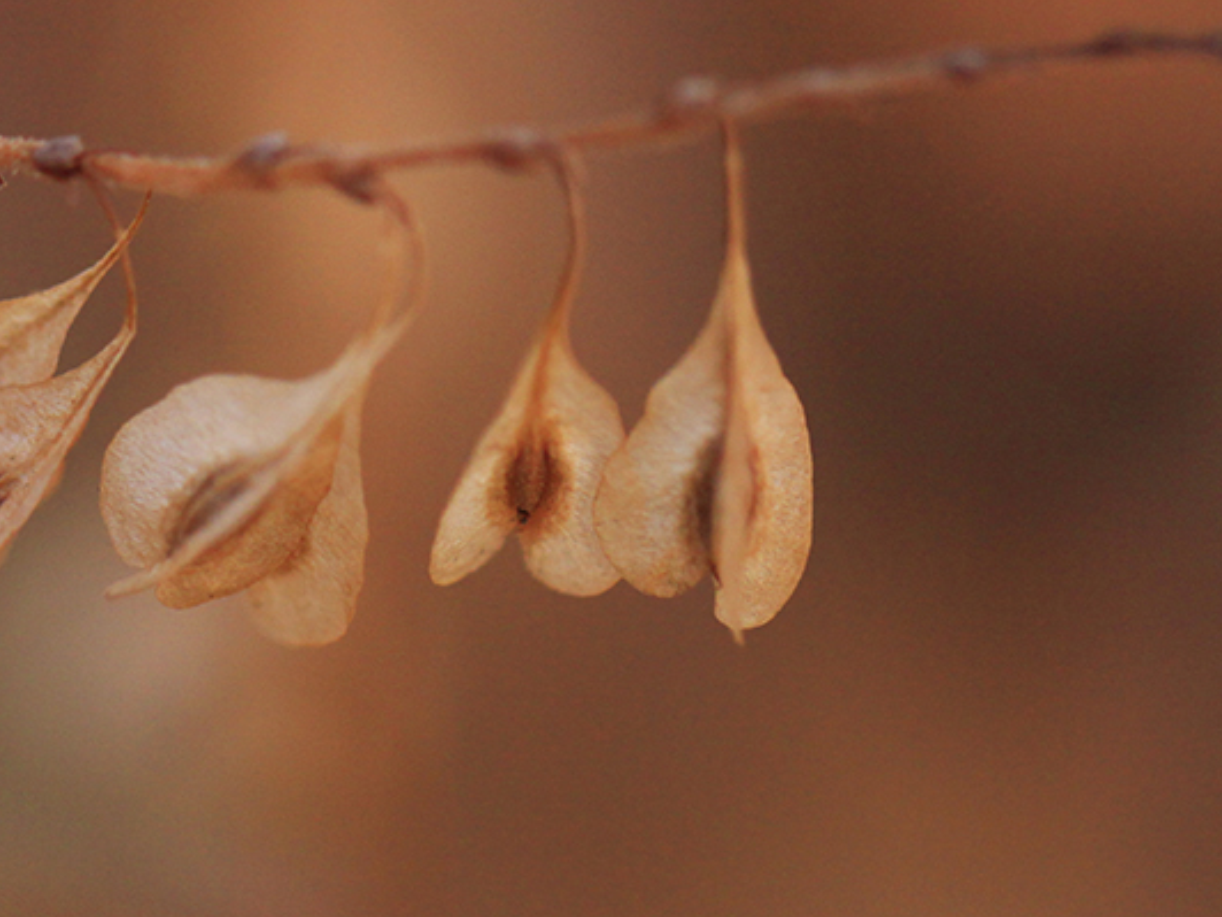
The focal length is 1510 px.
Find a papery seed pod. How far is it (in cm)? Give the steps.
Pixel: (715, 463)
Opposite edges: (715, 614), (729, 127)
Apparent size = √((729 - 715)² + (614 - 127)²) = 487 px
Physical size ≈ 2.3 cm
Depth = focal length × physical size / apparent size = 1510 × 2.3 / 487 = 7.1 cm
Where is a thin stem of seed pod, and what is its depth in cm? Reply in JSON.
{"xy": [573, 233], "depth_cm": 6.3}
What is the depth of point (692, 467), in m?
0.069
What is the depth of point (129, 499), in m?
0.072
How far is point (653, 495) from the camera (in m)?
0.070
